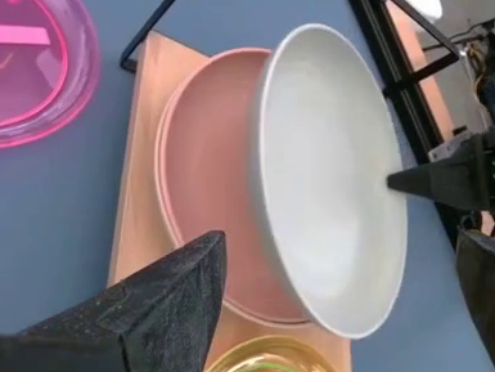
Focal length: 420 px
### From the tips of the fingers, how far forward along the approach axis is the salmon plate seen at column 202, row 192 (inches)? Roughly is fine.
around 6 in

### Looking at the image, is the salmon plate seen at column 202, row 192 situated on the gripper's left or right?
left

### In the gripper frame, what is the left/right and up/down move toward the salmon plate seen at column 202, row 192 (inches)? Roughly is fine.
3 in to the left / 2 in down

